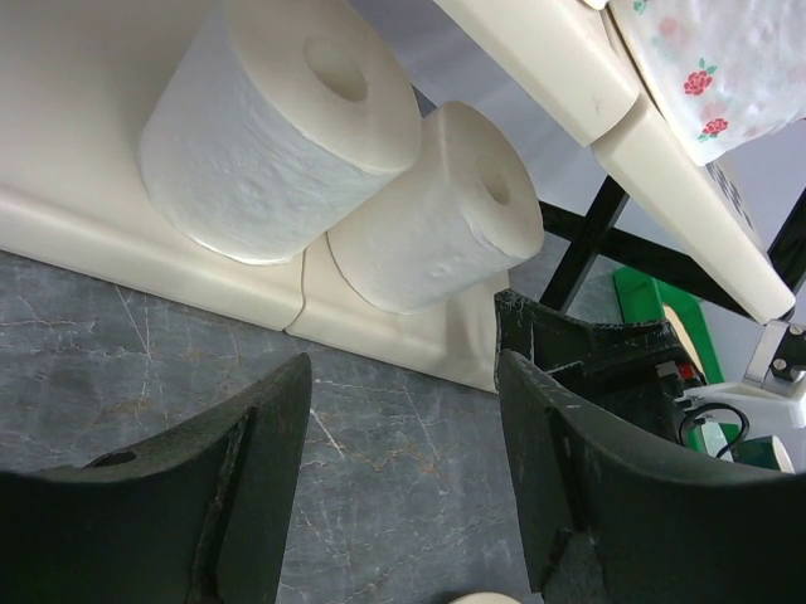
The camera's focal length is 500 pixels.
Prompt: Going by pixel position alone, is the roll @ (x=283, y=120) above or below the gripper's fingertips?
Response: above

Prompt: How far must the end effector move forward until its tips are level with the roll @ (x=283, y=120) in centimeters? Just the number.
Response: 9.9

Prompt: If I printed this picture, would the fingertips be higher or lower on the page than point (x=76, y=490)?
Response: higher

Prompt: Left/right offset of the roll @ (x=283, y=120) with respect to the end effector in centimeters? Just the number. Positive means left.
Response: +4.8

